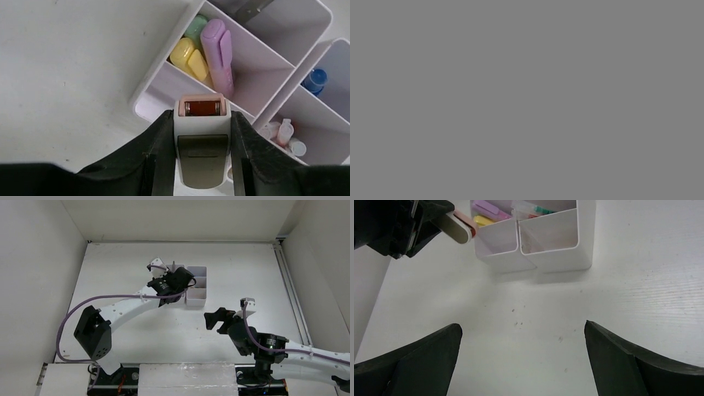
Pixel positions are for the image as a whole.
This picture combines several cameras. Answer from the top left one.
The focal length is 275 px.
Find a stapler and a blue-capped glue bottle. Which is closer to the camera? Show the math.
Stapler: pixel (201, 142), depth ≈ 12.9 cm
Blue-capped glue bottle: pixel (315, 80), depth ≈ 22.6 cm
Compare the depths: 12.9 < 22.6
Answer: stapler
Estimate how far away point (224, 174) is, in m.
0.149
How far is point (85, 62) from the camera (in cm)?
27.0
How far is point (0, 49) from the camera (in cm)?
24.4
